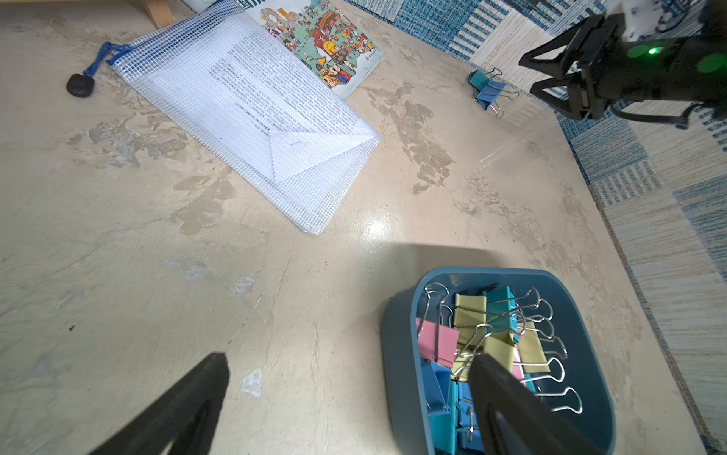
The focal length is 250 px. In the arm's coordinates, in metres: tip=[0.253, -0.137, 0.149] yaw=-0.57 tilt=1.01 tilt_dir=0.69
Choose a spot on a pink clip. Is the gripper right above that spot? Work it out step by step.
Pink clip: at (443, 356)
Where the gripper would land: (279, 363)
Gap right in the picture ≈ 0.136 m
Gap up in the picture ≈ 0.005 m
Picture right, in the arm's axes = (cos(yaw), sin(yaw)) = (cos(-0.57), sin(-0.57)) = (0.842, -0.540)
Picture up, in the arm's axes = (-sin(yaw), cos(yaw)) = (0.540, 0.842)
Move = gap right · picture right + gap up · picture up = 0.136 · (0.842, -0.540) + 0.005 · (0.540, 0.842) = (0.117, -0.069) m
Goal = tip + move = (0.253, -0.137) + (0.117, -0.069) = (0.370, -0.206) m
Distance to move = √(0.117² + (-0.069)²) = 0.136 m
Lined up (within 0.02 m)? 0.136 ≥ 0.02, so no
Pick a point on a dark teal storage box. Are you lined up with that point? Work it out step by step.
Dark teal storage box: at (465, 280)
Where the gripper would land: (279, 363)
Gap right in the picture ≈ 0.162 m
Gap up in the picture ≈ 0.067 m
Picture right, in the arm's axes = (cos(yaw), sin(yaw)) = (cos(-0.57), sin(-0.57)) = (0.842, -0.540)
Picture up, in the arm's axes = (-sin(yaw), cos(yaw)) = (0.540, 0.842)
Move = gap right · picture right + gap up · picture up = 0.162 · (0.842, -0.540) + 0.067 · (0.540, 0.842) = (0.173, -0.031) m
Goal = tip + move = (0.253, -0.137) + (0.173, -0.031) = (0.426, -0.168) m
Distance to move = √(0.173² + (-0.031)²) = 0.176 m
Lined up (within 0.02 m)? 0.176 ≥ 0.02, so no
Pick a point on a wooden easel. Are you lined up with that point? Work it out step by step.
Wooden easel: at (165, 18)
Where the gripper would land: (279, 363)
Gap right in the picture ≈ -0.155 m
Gap up in the picture ≈ 0.289 m
Picture right, in the arm's axes = (cos(yaw), sin(yaw)) = (cos(-0.57), sin(-0.57)) = (0.842, -0.540)
Picture up, in the arm's axes = (-sin(yaw), cos(yaw)) = (0.540, 0.842)
Move = gap right · picture right + gap up · picture up = -0.155 · (0.842, -0.540) + 0.289 · (0.540, 0.842) = (0.026, 0.327) m
Goal = tip + move = (0.253, -0.137) + (0.026, 0.327) = (0.279, 0.190) m
Distance to move = √(0.026² + 0.327²) = 0.328 m
Lined up (within 0.02 m)? 0.328 ≥ 0.02, so no
